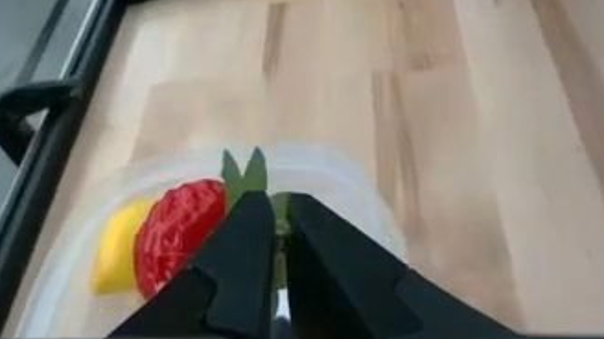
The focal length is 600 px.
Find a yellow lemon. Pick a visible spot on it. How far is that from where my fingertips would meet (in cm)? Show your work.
Where the fingertips would meet: pixel (277, 219), depth ≈ 11.0 cm
Yellow lemon: pixel (113, 277), depth ≈ 30.1 cm
Forward = object depth − fingertip depth = 30.1 − 11.0 = 19.1 cm
Right of the fingertips ≈ -6.5 cm
Down from the fingertips ≈ 6.3 cm
Distance = √(forward² + right² + down²) = √(19.1² + (-6.5)² + 6.3²) = 21.1 cm
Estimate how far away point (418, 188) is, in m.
0.30
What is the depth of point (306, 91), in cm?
38.2
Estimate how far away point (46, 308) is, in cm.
33.4
